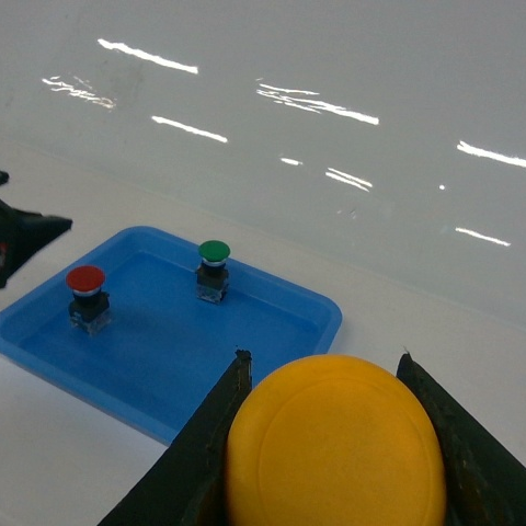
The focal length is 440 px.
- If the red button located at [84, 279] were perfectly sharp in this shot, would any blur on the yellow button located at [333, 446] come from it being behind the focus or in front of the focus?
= in front of the focus
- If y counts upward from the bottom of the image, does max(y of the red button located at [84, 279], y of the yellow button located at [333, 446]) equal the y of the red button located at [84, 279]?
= yes
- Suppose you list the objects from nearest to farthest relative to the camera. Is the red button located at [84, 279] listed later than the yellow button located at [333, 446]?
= yes
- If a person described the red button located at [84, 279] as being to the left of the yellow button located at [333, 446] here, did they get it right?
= yes
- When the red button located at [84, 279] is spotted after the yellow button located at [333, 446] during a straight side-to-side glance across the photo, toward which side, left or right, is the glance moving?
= left
